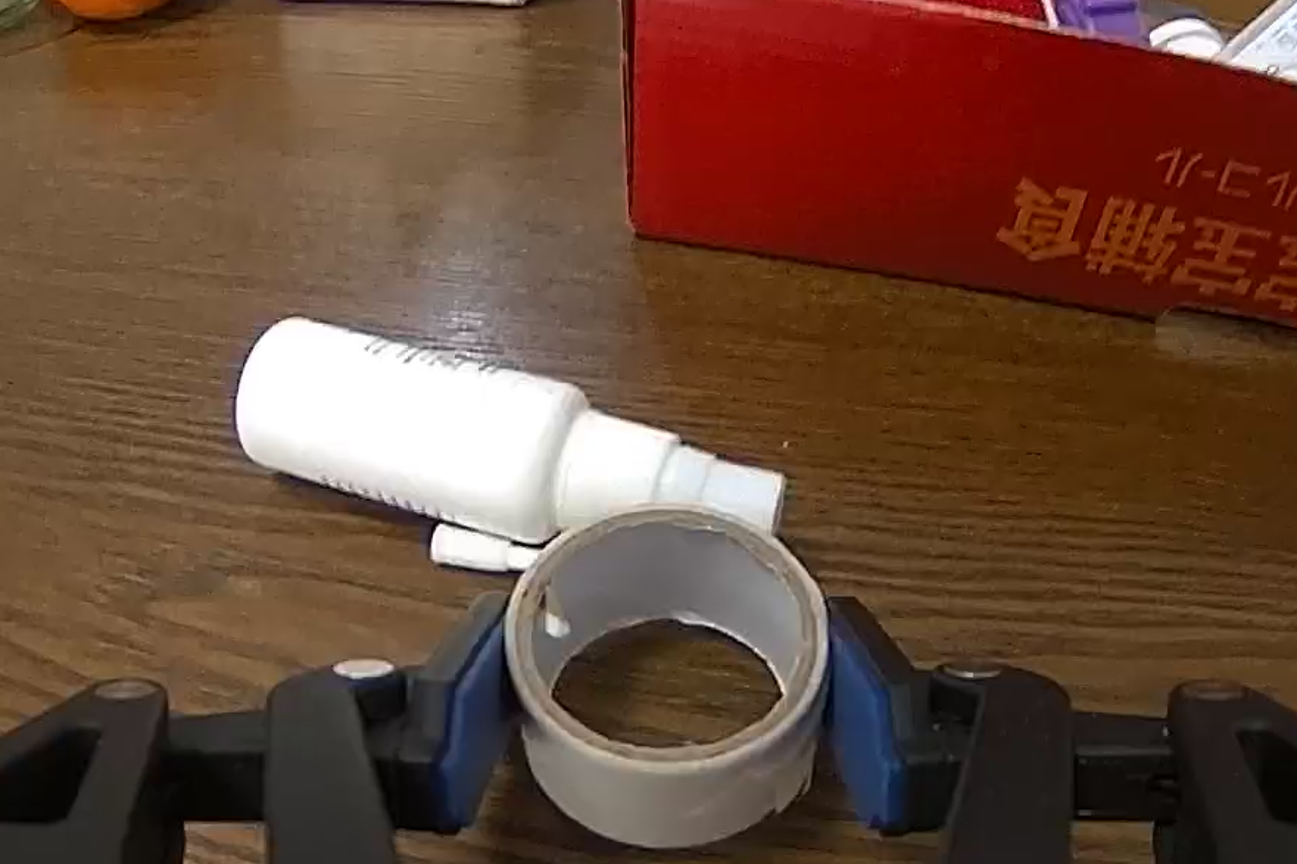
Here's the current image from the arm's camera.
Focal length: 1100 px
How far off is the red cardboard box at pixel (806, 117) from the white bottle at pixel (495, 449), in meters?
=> 0.103 meters
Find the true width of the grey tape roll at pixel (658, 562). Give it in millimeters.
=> 38 millimeters
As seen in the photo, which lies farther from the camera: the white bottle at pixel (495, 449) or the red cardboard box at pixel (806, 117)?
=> The red cardboard box
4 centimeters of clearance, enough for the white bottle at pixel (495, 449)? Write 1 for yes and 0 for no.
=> 1
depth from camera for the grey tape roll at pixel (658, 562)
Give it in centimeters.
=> 15.5 centimeters
